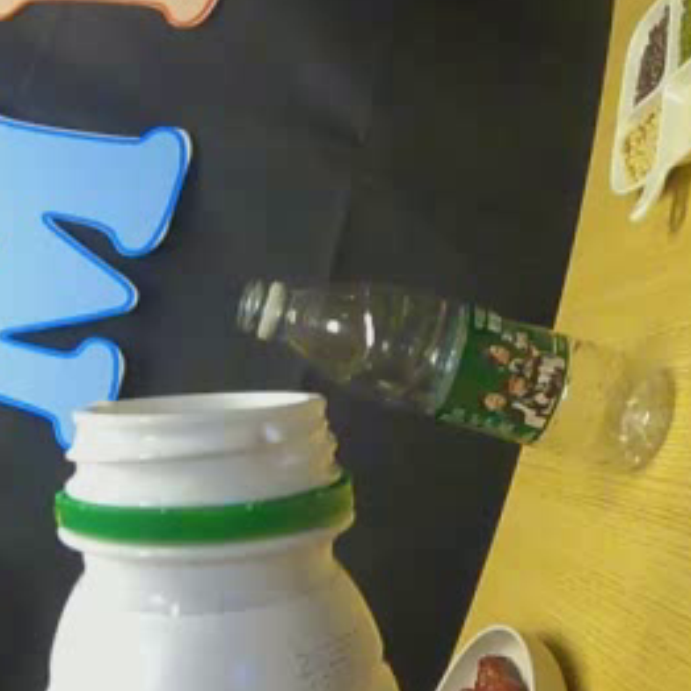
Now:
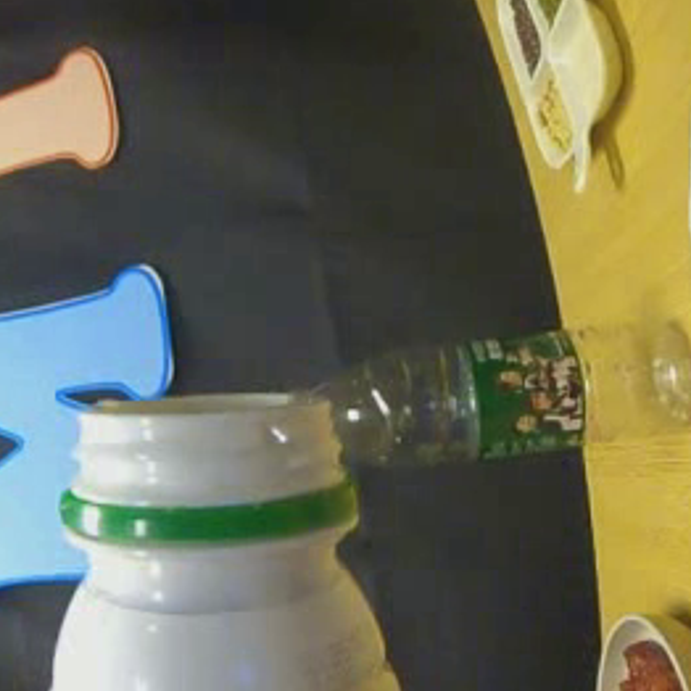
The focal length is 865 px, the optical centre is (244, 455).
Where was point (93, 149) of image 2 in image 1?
[185, 9]
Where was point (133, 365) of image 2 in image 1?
[129, 213]
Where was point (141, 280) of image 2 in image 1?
[172, 142]
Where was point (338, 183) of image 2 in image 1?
[402, 132]
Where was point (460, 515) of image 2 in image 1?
[370, 478]
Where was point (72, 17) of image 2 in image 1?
out of view
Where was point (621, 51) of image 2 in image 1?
out of view
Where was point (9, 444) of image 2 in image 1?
out of view
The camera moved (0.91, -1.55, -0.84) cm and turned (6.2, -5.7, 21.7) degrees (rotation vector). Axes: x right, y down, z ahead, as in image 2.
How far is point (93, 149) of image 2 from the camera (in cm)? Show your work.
In image 1: (185, 9)
Lens distortion: too large to triangulate
Estimated depth ≈ 86.3 cm
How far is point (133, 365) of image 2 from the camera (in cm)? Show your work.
In image 1: (129, 213)
Lens distortion: too large to triangulate
Estimated depth ≈ 83.0 cm
